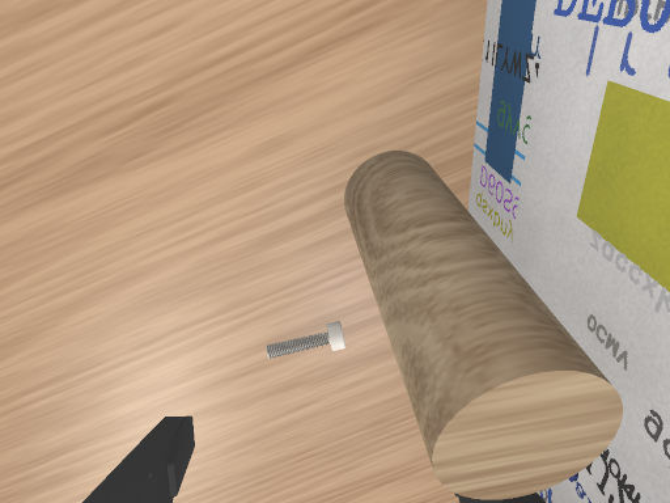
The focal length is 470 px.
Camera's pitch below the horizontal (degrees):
58 deg
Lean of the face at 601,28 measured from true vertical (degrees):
0 deg
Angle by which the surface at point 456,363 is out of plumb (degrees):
0 deg
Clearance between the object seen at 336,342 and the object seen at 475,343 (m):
0.032m
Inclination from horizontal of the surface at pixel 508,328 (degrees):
90 deg
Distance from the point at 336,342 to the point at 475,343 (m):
0.092m
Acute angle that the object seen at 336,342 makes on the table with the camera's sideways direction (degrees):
11 deg
